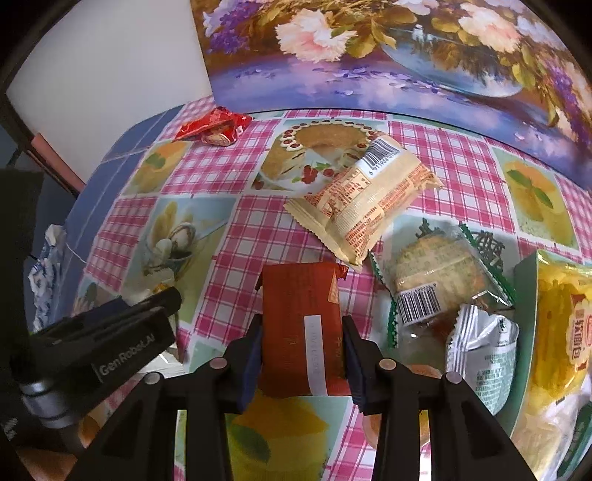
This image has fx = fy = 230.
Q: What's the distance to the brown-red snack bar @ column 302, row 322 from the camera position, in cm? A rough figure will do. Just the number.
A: 11
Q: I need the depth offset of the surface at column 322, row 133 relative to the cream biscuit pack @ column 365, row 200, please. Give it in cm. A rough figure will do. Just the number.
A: 8
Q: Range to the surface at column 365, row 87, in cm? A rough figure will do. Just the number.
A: 19
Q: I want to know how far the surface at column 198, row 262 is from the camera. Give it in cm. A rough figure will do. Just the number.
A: 18
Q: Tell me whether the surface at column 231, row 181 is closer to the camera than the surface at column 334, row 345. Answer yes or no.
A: no
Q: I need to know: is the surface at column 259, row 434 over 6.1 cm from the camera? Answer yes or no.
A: yes
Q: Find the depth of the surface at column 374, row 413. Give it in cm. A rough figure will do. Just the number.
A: 6
